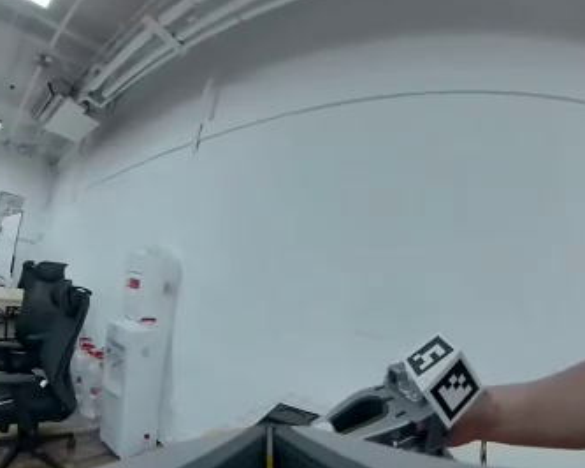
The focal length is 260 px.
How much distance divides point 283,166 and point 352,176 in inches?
14.96

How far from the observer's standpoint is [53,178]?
3.930m

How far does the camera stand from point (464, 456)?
66.2 centimetres

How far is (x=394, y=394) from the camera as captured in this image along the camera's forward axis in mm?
285

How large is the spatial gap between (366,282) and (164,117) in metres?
2.235

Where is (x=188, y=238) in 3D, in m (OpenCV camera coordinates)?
(-0.647, 0.012, 1.604)

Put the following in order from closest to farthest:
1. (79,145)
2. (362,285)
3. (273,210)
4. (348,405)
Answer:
(348,405), (362,285), (273,210), (79,145)

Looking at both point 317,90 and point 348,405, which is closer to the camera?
point 348,405

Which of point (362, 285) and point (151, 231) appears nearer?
point (362, 285)

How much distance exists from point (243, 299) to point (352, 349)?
0.594 metres

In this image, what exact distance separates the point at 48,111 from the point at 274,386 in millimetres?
3822

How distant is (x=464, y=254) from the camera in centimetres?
94.6

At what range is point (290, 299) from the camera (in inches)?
46.68

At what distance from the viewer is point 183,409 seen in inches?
49.45

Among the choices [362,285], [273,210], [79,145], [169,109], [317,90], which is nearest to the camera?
[362,285]

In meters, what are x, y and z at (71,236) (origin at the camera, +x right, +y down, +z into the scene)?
(-2.716, -0.103, 2.685)

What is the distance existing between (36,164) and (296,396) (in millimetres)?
5747

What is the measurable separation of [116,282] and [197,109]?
1538 mm

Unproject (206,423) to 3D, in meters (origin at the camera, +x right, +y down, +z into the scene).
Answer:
(-0.466, 1.032, 1.167)

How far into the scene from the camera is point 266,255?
131.4 centimetres

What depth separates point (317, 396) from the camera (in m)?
0.983

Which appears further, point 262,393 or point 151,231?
point 151,231

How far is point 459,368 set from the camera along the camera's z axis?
24.6 centimetres
